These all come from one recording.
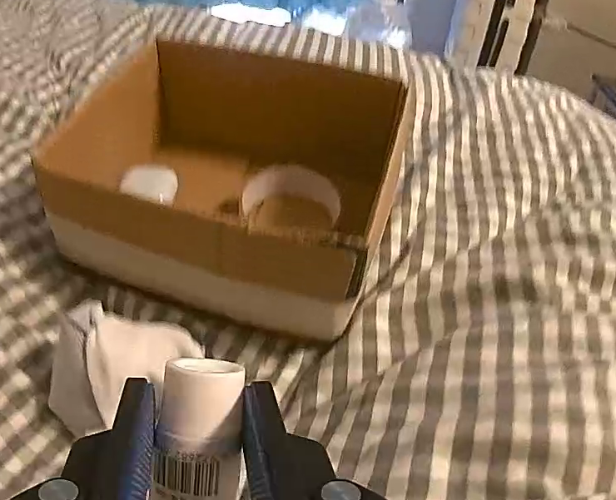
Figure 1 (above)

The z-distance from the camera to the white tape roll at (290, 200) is 432 millimeters.
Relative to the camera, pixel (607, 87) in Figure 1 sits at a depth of 1533 millimeters.
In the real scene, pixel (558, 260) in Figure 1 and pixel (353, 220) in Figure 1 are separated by 171 millimeters, point to point.
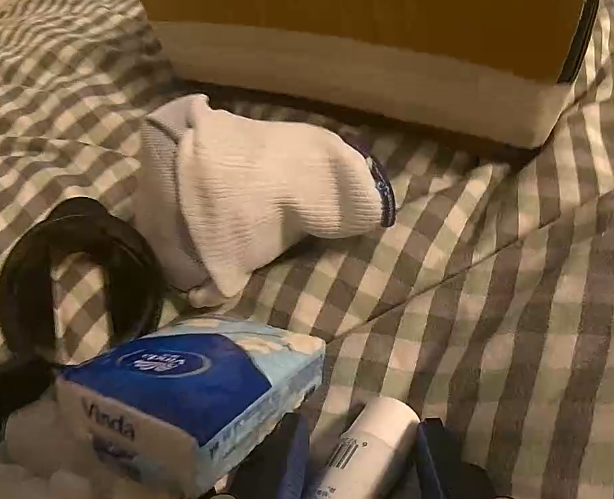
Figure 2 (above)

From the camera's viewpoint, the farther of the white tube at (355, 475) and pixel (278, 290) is pixel (278, 290).
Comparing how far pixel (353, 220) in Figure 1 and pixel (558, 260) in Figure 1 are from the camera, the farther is pixel (353, 220) in Figure 1.
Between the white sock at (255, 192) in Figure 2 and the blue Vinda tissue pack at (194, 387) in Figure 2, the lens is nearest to the blue Vinda tissue pack.
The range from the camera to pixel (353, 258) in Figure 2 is 158 millimeters.
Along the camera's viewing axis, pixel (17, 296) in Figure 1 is 300 millimeters out.
